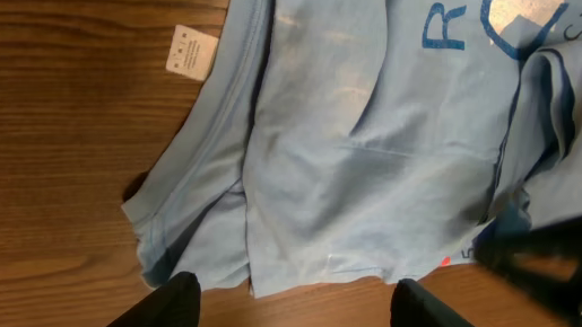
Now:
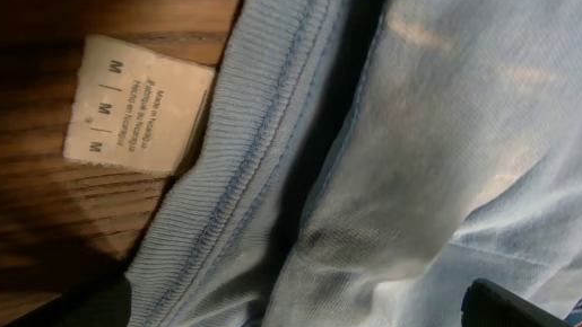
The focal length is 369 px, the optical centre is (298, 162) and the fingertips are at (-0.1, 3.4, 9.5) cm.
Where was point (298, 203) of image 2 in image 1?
[255, 99]
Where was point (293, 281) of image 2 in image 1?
[256, 140]
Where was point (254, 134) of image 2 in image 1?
[235, 65]
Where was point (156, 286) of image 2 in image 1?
[194, 139]
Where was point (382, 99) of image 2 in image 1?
[278, 46]
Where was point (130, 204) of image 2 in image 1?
[186, 94]
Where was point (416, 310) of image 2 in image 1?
[338, 184]
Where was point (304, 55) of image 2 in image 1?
[252, 33]
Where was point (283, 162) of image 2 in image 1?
[248, 80]
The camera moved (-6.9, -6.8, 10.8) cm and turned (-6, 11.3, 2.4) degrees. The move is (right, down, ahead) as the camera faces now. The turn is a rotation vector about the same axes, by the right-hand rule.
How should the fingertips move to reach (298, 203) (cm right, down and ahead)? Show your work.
Match in image 1: (255, 99)
Lens distortion: small
Without the rotation = (255, 99) rotated by (6, -11.3, -2.4) degrees = (173, 58)
Disparity in y = 58 − 203 = -145 px
Pixels from centre = 58 − 162 = -104 px
Depth = (focal length × move down − pixels from centre × move ahead) / disparity = (369 × (-6.8) − (-104) × 10.8) / (-145) = (-2509.2 − (-1123.2)) / (-145) = -1386 / (-145) = 9.6 cm
Right of the camera = (x − centre x) × depth / focal length = (298 − 298) × 9.6 / 369 = 0.0 cm
Down from the camera = (y − centre y) × depth / focal length = (203 − 162) × 9.6 / 369 = 1.1 cm
Offset = (right, down, depth) − fingertips = (0.0, 1.1, 9.6) − (-0.1, 3.4, 9.5) = (0.1, -2.3, 0.1) cm
Is that point where the fingertips would close? no
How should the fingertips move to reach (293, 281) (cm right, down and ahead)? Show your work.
Match in image 1: (256, 140)
Lens distortion: small
Without the rotation = (256, 140) rotated by (6, -11.3, -2.4) degrees = (177, 102)
Disparity in y = 102 − 281 = -179 px
Pixels from centre = 102 − 162 = -60 px
Depth = (focal length × move down − pixels from centre × move ahead) / disparity = (369 × (-6.8) − (-60) × 10.8) / (-179) = (-2509.2 − (-648)) / (-179) = -1861.2 / (-179) = 10.4 cm
Right of the camera = (x − centre x) × depth / focal length = (293 − 298) × 10.4 / 369 = -0.1 cm
Down from the camera = (y − centre y) × depth / focal length = (281 − 162) × 10.4 / 369 = 3.4 cm
Offset = (right, down, depth) − fingertips = (-0.1, 3.4, 10.4) − (-0.1, 3.4, 9.5) = (0.0, 0.0, 0.9) cm
Is that point where the fingertips would close? maybe
